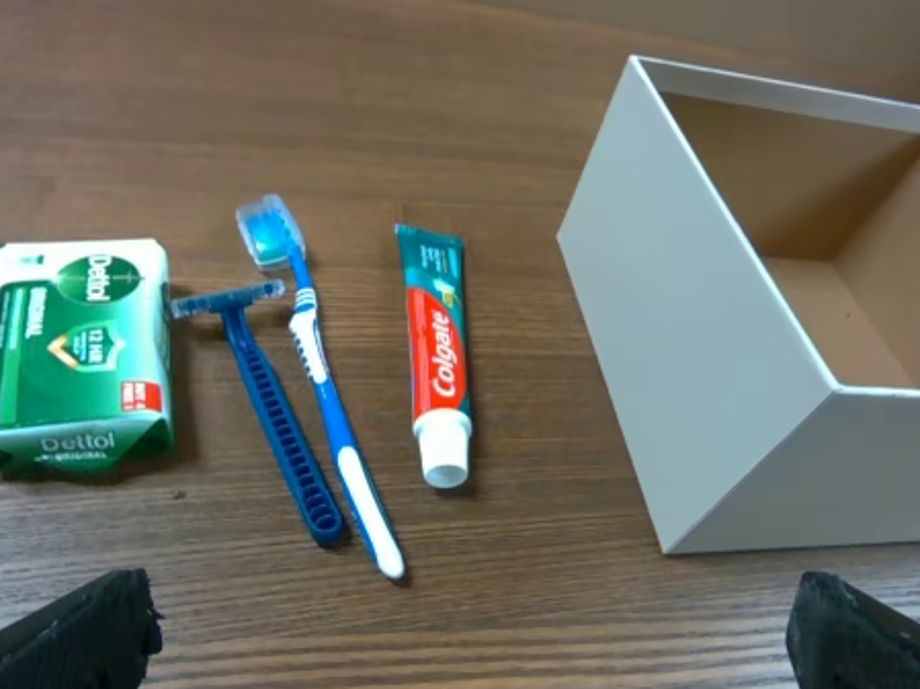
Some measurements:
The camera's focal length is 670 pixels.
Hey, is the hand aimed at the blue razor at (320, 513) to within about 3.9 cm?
No

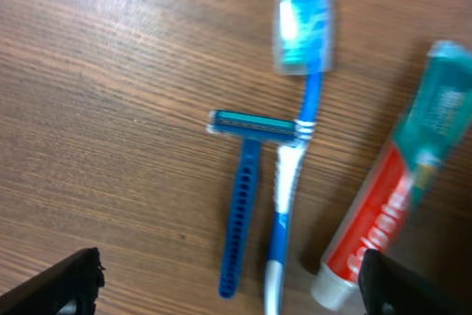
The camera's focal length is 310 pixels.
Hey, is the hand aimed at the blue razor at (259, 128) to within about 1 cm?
No

